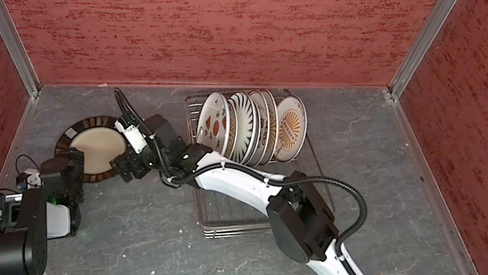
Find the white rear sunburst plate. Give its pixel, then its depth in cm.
(292, 122), 101.1 cm
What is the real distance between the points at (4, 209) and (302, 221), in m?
0.455
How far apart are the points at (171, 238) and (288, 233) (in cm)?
39.9
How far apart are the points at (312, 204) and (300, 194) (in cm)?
3.5
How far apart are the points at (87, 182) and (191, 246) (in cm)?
31.9
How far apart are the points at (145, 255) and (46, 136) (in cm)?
48.1
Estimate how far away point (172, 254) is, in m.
0.891
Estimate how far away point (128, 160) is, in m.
0.859
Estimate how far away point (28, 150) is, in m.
1.084
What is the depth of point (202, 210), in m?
0.944
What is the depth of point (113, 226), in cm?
93.8
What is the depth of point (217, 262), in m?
0.881
